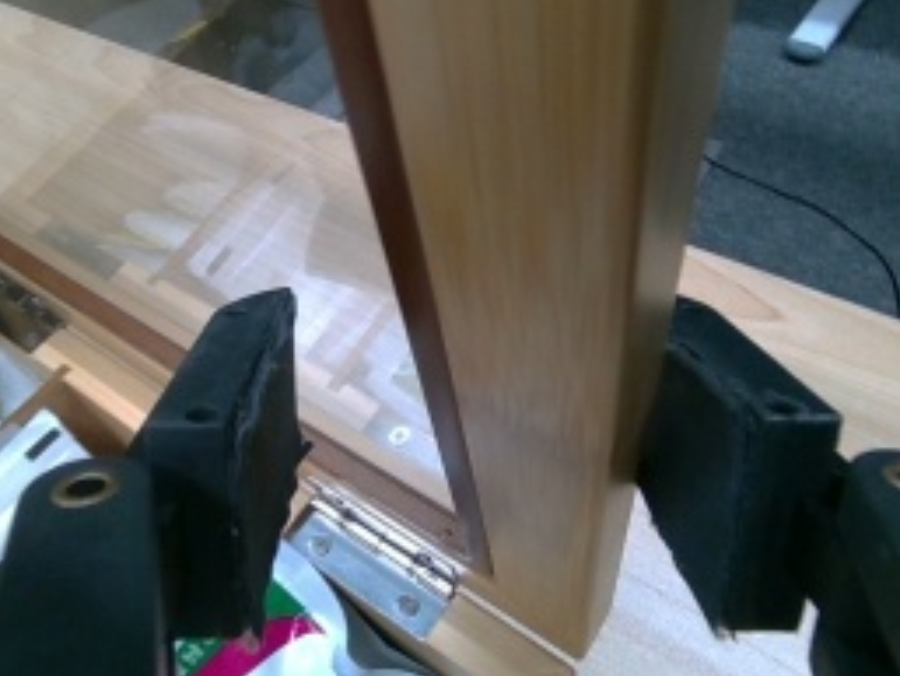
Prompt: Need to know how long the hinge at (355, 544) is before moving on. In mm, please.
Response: About 37mm.

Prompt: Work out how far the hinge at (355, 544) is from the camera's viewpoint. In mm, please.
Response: About 165mm.

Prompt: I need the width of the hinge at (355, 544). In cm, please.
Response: About 1.7cm.

